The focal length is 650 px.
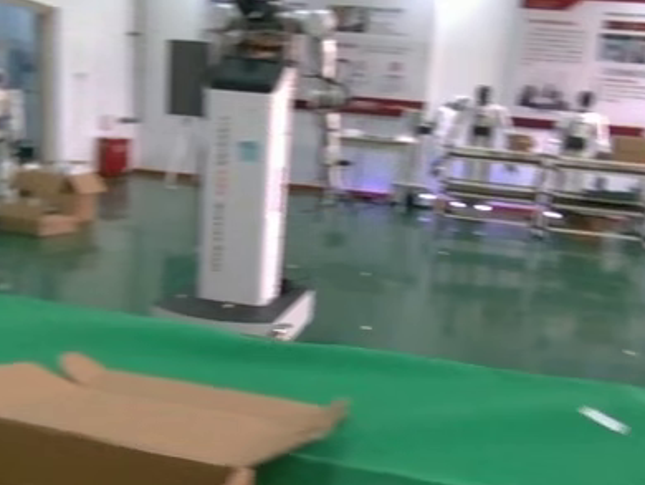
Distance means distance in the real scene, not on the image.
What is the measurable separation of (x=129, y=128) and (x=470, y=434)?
22.851 feet

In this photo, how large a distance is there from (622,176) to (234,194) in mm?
4289

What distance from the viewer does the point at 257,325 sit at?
2.486m

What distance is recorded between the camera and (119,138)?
22.691 feet

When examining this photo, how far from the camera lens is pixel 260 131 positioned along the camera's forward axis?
2.515 meters

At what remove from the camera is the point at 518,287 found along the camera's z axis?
416.4 cm

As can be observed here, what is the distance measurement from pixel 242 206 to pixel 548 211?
3.993 metres

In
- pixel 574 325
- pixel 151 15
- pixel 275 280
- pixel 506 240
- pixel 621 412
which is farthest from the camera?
pixel 151 15

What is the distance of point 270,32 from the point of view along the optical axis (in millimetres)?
2661

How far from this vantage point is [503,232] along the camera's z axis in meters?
5.767

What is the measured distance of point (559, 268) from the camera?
15.478ft

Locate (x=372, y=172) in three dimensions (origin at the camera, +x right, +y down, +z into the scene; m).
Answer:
(0.494, -0.665, 6.405)

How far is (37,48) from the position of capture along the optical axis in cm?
613.4

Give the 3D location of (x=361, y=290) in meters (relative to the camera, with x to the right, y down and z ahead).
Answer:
(0.233, 0.291, 3.863)

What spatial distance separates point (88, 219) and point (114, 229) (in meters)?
0.408

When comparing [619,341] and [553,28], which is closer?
[619,341]

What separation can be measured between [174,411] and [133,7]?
7.115 m

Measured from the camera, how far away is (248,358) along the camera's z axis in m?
0.755

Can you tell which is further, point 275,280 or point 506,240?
point 506,240

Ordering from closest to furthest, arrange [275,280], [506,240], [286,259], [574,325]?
1. [275,280]
2. [574,325]
3. [286,259]
4. [506,240]

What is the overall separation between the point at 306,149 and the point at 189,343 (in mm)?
5633

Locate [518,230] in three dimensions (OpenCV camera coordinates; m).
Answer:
(1.757, -0.097, 5.807)

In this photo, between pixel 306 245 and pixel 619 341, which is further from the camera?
pixel 306 245
